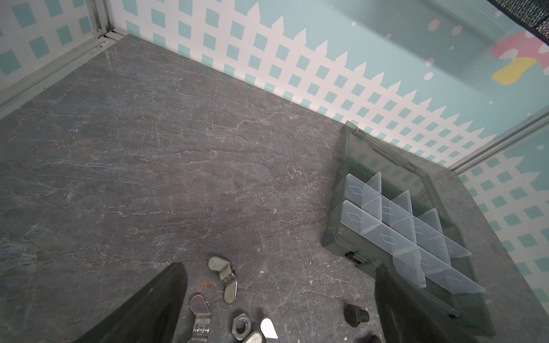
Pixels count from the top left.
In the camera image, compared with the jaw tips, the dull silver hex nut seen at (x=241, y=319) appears lower.
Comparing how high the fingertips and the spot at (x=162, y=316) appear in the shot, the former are higher.
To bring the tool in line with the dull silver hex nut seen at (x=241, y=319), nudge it left.
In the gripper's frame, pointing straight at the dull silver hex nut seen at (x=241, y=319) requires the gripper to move down.
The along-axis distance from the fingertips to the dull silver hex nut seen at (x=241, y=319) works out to 0.06 metres.
